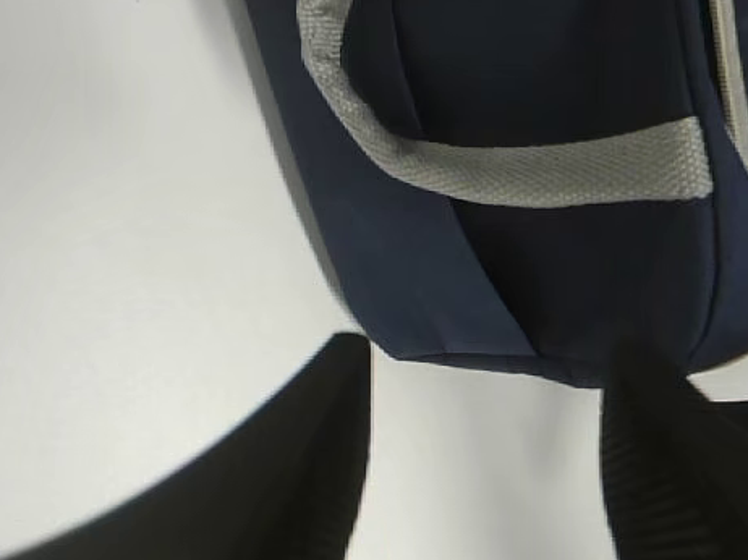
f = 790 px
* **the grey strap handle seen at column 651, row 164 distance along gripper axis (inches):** 3.5
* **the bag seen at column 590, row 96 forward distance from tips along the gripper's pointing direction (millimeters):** 108
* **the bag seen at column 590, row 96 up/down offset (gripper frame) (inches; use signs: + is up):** 0.9
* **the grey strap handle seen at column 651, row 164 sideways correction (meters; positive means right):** 0.040
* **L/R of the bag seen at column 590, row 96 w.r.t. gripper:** right
